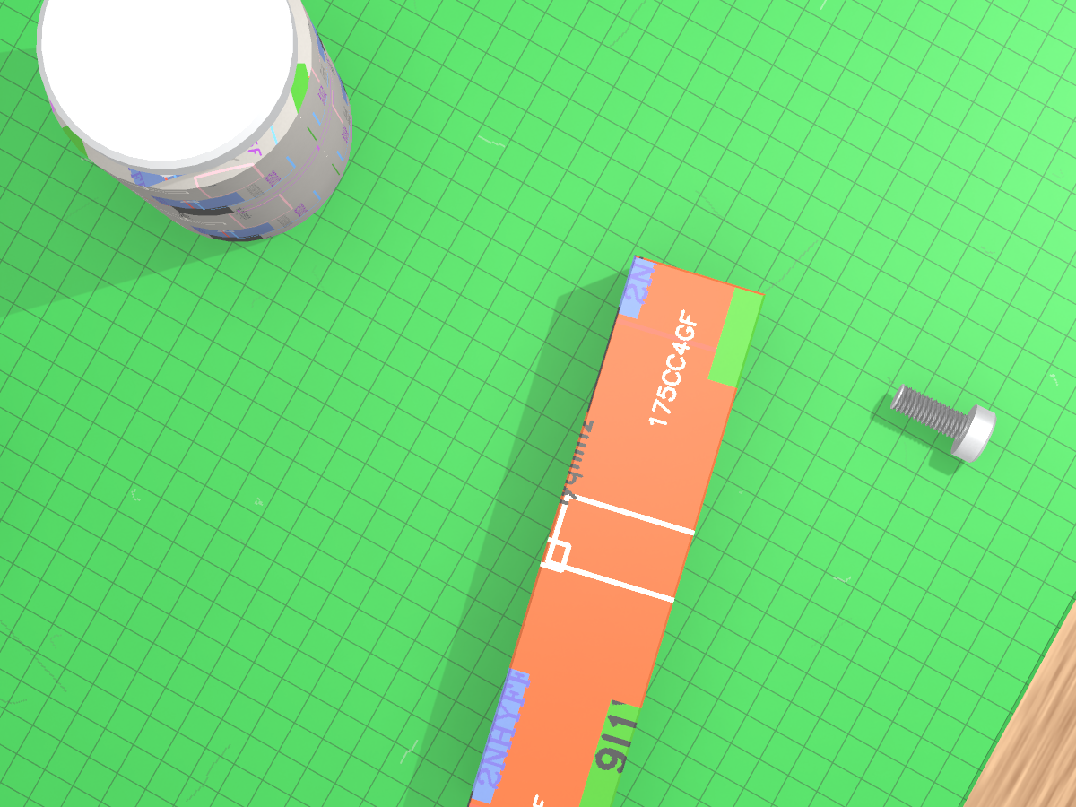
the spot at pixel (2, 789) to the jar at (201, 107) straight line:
27.1 cm
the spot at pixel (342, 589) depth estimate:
71.5 cm
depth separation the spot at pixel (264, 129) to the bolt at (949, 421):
11.6 cm
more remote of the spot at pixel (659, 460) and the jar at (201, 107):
the spot at pixel (659, 460)
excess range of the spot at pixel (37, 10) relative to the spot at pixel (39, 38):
14.6 cm
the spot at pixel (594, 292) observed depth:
71.9 cm
